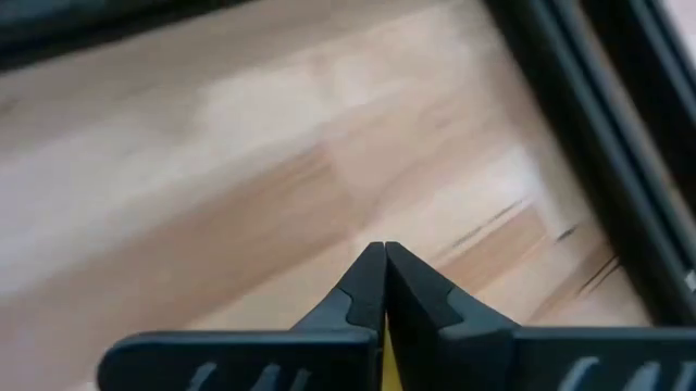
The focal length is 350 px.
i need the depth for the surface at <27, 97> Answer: The camera is 11.5cm from the surface at <27, 97>.
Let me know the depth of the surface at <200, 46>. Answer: Approximately 13.1cm.
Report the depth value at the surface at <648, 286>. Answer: The depth is 15.9cm.
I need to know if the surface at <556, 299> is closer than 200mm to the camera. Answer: Yes.
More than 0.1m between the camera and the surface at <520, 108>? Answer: Yes.
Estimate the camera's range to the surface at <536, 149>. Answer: The surface at <536, 149> sits about 16.1cm away.
